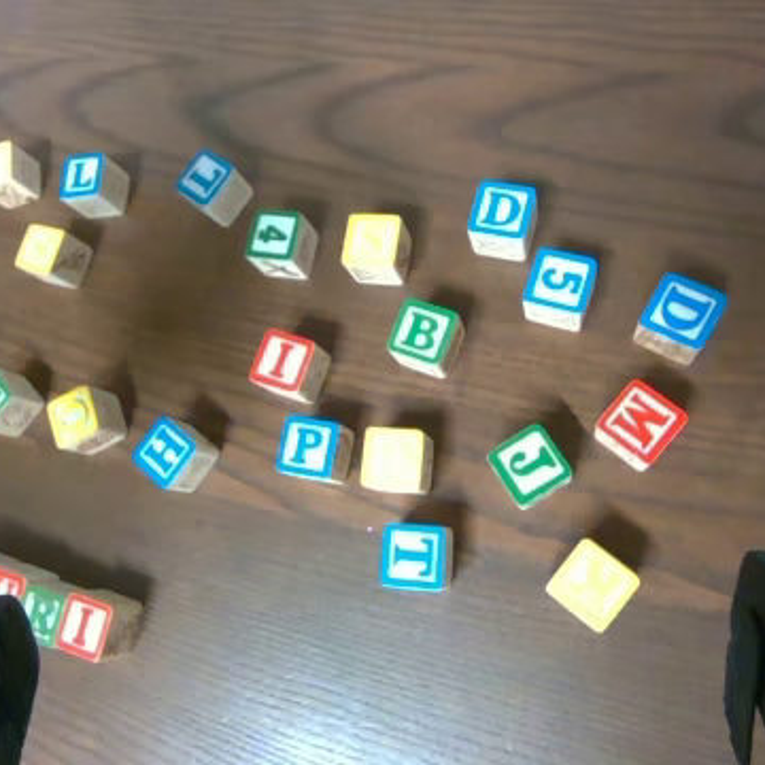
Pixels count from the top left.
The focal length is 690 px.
(1) How far ahead of the fingertips is the yellow block at (75, 423), measured along the gripper's pointing direction? Tell me briefly.
Solution: 28.4 cm along the approach axis.
(2) Measure the sideways offset of the yellow cube at (593, 583) from the jaws. Tell me briefly.
Solution: Roughly 10.4 cm to the right.
(3) Tell me the sideways offset of the yellow block at (75, 423) relative to the end effector. Tell me briefly.
Solution: Maybe 16.8 cm to the left.
(4) How far are the tips of the gripper jaws from the green block at (528, 464)? Tell me briefly.
Solution: approx 24.5 cm
(5) Measured only along the gripper's pointing direction, how far away from the fingertips is the yellow cube at (593, 583)? Tell me briefly.
Solution: 17.0 cm along the approach axis.
